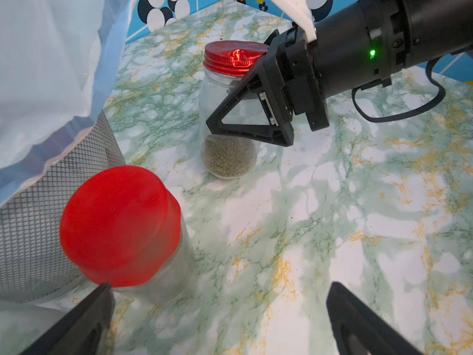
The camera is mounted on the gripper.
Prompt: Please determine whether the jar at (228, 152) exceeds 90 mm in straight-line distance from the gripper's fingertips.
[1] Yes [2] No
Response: 1

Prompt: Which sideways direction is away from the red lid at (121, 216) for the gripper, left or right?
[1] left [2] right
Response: 2

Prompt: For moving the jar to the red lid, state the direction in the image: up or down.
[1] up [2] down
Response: 2

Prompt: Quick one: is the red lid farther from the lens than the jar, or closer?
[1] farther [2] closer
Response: 2

